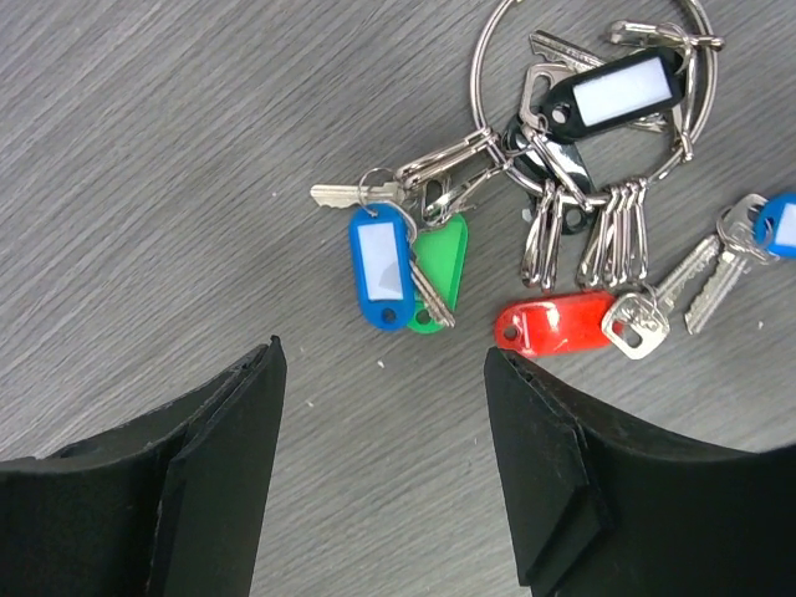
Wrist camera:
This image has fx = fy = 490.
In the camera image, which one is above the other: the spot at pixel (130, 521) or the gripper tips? the gripper tips
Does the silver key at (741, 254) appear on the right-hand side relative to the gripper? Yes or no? yes
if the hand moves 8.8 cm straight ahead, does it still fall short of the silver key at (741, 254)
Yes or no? no
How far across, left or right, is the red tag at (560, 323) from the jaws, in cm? right 6.4 cm
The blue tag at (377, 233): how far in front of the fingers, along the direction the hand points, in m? 0.052 m
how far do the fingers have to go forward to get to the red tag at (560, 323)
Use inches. 1.1 in
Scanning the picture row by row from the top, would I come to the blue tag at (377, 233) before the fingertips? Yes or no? yes
